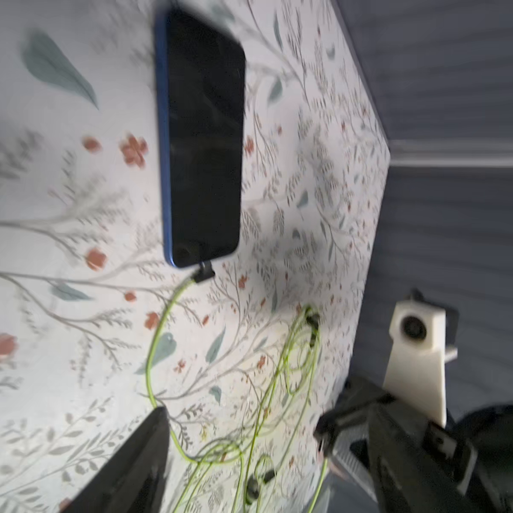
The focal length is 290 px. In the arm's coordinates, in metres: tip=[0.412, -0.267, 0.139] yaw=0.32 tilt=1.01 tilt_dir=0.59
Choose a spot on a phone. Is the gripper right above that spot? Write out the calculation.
Phone: at (199, 57)
Going straight down, the gripper lands at: (88, 327)
Offset right in the picture ≈ 0.076 m
Offset up in the picture ≈ 0.140 m
Picture right, in the arm's axes = (cos(yaw), sin(yaw)) = (cos(0.32), sin(0.32)) = (0.949, 0.315)
Picture up, in the arm's axes = (-sin(yaw), cos(yaw)) = (-0.315, 0.949)
Move = offset right × picture right + offset up × picture up = 0.076 × (0.949, 0.315) + 0.140 × (-0.315, 0.949) = (0.028, 0.157) m
Goal = tip + move = (0.412, -0.267) + (0.028, 0.157) = (0.440, -0.110) m
Distance to move = √(0.028² + 0.157²) = 0.159 m
Lined up (within 0.02 m)? 0.159 ≥ 0.02, so no
